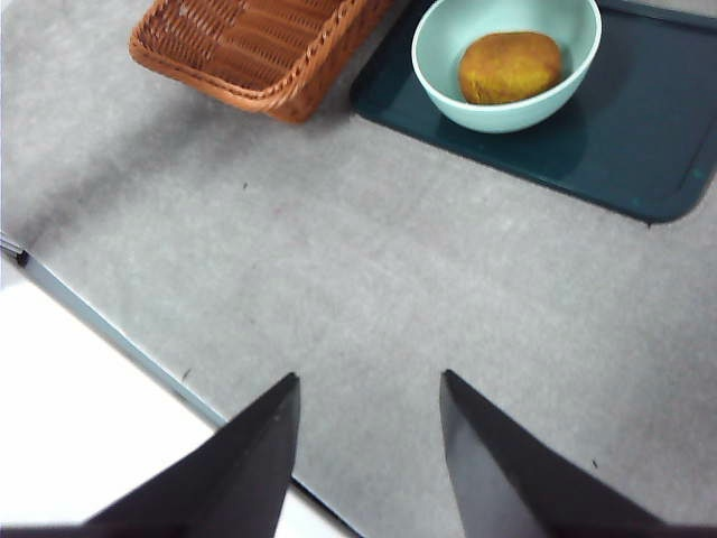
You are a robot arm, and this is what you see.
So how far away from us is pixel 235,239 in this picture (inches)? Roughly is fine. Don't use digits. sixteen inches
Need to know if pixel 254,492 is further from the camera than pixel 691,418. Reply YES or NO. NO
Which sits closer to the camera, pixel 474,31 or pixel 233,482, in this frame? pixel 233,482
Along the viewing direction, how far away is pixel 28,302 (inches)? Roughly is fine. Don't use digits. seventeen inches
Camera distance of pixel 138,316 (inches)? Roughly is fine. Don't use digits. sixteen inches
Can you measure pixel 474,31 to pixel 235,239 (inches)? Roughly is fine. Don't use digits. ten inches
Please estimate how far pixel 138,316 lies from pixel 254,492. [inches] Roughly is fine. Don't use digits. fourteen inches
